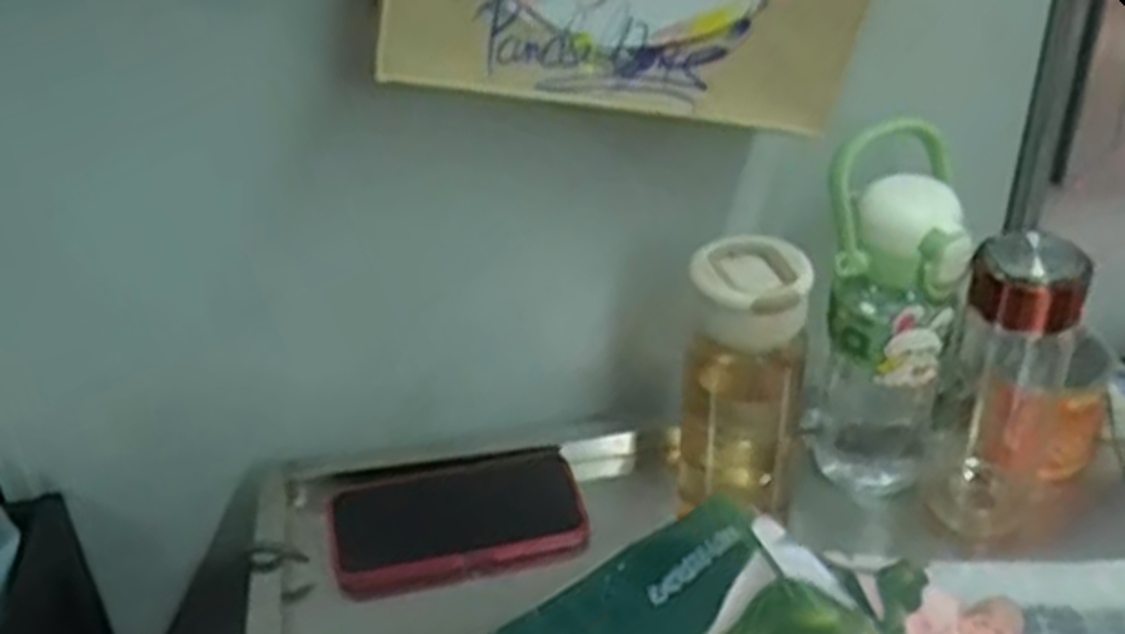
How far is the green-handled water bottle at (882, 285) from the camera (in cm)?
77.8
